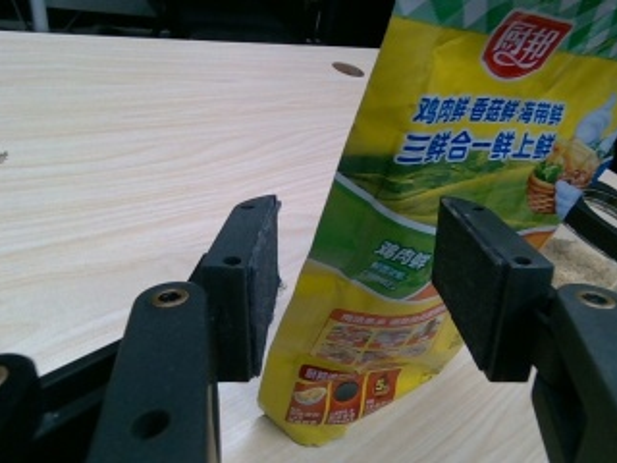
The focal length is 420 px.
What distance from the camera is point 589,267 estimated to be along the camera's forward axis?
0.909 ft

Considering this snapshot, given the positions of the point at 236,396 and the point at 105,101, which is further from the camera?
the point at 105,101

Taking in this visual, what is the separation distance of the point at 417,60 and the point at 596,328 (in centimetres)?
6.6

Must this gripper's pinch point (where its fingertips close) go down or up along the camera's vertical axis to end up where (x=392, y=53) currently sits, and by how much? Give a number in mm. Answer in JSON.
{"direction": "up", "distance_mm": 36}

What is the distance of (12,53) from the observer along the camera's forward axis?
393mm

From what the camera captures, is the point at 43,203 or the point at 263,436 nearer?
the point at 263,436

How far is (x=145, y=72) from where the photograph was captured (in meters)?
0.43

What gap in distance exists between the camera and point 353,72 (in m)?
0.60

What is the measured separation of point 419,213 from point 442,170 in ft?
0.04

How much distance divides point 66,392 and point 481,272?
0.244 feet

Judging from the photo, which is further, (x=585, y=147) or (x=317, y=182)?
(x=317, y=182)

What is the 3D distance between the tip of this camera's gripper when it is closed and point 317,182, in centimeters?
25.8

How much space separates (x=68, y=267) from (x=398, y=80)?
21.4 centimetres

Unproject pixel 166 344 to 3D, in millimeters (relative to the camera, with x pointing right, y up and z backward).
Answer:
(-21, -16, -62)

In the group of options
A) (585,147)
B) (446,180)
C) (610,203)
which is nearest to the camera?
(446,180)

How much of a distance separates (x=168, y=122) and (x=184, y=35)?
91.5 cm

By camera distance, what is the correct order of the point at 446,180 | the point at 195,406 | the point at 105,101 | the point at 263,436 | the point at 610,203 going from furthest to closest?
the point at 105,101 → the point at 610,203 → the point at 263,436 → the point at 446,180 → the point at 195,406

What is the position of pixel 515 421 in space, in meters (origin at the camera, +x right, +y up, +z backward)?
(0.118, -0.108, -0.231)

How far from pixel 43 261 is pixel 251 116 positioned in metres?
0.24

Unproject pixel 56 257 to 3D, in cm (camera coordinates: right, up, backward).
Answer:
(-14.0, -1.4, -23.9)

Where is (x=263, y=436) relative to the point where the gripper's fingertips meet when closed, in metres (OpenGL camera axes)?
(-0.031, -0.099, -0.086)

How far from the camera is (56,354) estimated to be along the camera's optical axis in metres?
0.20

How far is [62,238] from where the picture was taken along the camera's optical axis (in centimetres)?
25.0

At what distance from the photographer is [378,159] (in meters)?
0.09

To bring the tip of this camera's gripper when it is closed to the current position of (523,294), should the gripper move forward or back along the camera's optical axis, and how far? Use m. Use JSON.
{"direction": "back", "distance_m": 0.033}

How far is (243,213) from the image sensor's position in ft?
0.33

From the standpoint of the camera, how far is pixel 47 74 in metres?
0.38
